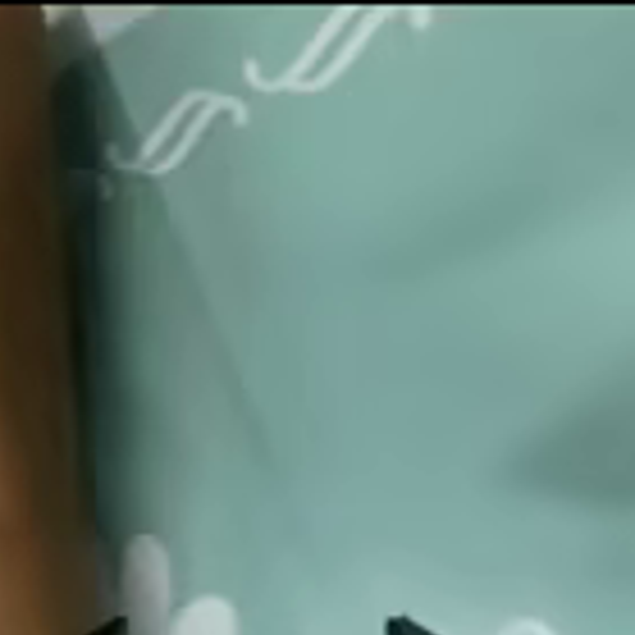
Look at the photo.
* **the point at (500, 431) depth from viewpoint (centimeters):** 17.4
* **the point at (523, 408)–the point at (445, 98) distance (centimeters):** 5.0
* **camera range to the point at (445, 98) (centimeters):** 16.4
* **line length the point at (271, 70) to the point at (500, 431) (centimeters):** 7.0
* **the point at (541, 486) range from camera (centimeters):** 17.3
* **viewer distance to the point at (523, 408) (centimeters):** 17.1
* **camera range to the point at (271, 70) (centimeters):** 17.9
* **lens-to-point at (358, 43) distance (centimeters):** 16.9
